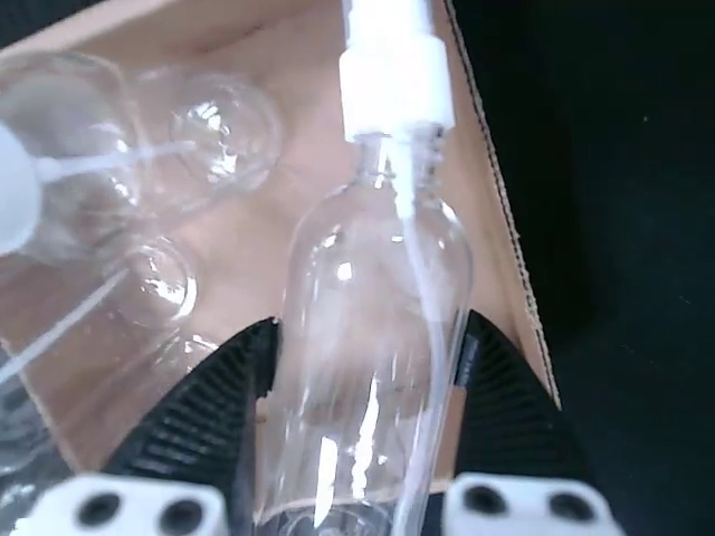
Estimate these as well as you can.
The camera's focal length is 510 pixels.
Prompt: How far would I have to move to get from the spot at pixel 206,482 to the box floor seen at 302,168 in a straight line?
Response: Roughly 11.8 cm.

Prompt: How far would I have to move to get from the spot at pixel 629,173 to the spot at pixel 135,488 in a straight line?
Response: Roughly 16.0 cm.

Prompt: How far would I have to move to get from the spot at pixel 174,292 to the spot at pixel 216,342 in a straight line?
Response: Roughly 2.6 cm.

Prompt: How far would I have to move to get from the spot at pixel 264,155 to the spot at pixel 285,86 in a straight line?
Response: Roughly 2.5 cm.

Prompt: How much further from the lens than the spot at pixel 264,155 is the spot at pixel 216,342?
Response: Roughly 2.8 cm farther from the camera.

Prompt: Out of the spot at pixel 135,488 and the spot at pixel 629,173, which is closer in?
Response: Going with the spot at pixel 135,488.

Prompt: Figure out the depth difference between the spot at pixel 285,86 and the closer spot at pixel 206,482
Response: The spot at pixel 285,86 is 8.7 cm farther back.

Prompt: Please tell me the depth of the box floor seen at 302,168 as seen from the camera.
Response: I'd say 17.8 cm.

